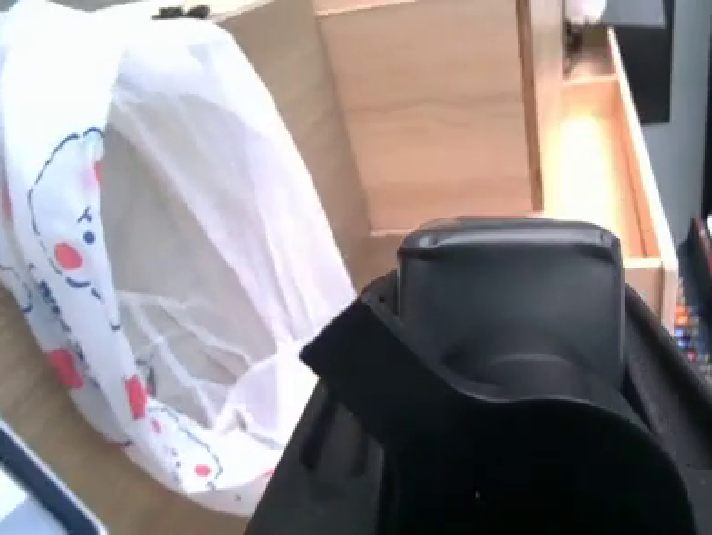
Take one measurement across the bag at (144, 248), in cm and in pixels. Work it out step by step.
True span ≈ 20.3 cm
Opposite edges: (28, 322), (297, 153)
Apparent span = √((297 - 28)² + (322 - 153)²) = 318 px
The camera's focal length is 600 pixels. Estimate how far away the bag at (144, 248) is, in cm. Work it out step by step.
Depth = focal length × true span / apparent span = 600 × 20.3 / 318 = 38.3 cm
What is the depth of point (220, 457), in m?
0.411
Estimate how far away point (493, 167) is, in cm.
80.5
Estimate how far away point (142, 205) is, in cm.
42.9
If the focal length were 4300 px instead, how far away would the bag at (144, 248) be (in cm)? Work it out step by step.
Depth = focal length × true span / apparent span = 4300 × 20.3 / 318 = 274.5 cm
